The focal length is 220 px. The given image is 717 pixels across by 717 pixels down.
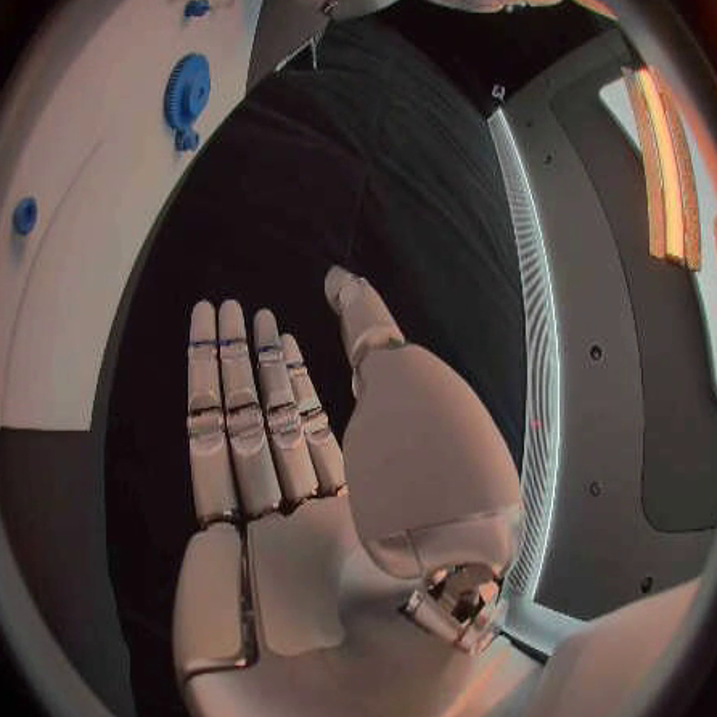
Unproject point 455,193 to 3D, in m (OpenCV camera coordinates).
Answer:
(0.565, -0.777, 1.066)

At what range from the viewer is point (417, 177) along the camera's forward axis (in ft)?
2.957

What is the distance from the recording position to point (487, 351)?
40.38 inches

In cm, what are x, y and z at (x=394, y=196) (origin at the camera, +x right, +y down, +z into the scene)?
(14.9, -53.9, 80.8)

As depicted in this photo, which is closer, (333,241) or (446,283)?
(333,241)

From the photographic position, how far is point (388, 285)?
2.447ft

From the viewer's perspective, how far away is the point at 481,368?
97.8cm

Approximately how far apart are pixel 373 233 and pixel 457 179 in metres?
0.861

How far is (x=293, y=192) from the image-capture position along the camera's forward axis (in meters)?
0.598

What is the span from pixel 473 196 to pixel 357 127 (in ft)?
2.881

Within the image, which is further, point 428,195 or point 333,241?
point 428,195

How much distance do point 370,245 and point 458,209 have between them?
0.717m

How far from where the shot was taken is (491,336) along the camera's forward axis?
1.062 meters

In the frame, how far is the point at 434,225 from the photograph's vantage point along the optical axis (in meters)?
0.916

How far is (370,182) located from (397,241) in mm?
224

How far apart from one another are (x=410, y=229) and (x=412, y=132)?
0.585 meters

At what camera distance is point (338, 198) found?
679 mm

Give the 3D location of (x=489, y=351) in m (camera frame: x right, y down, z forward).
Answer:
(0.697, -0.035, 1.037)

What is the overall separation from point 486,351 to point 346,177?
3.031 feet

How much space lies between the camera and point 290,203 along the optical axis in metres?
0.591

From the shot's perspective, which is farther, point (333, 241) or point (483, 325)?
point (483, 325)
